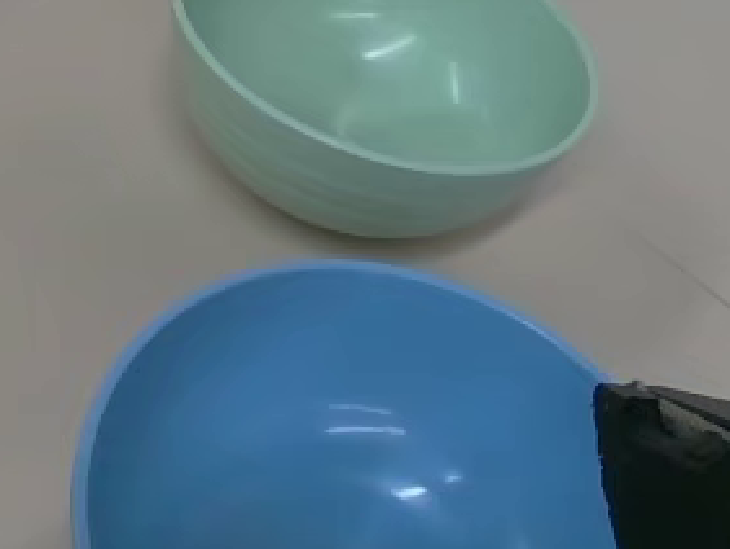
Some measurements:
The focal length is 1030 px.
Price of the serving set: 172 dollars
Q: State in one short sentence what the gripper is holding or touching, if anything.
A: The gripper appears to be touching the rim of the blue bowl.
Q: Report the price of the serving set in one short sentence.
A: The serving set costs 172 dollars.
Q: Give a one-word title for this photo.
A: Bowls
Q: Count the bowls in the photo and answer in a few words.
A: Two bowls
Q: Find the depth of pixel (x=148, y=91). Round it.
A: Roughly 34 cm.
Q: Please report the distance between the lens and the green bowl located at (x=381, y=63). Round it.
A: 37 cm or so.
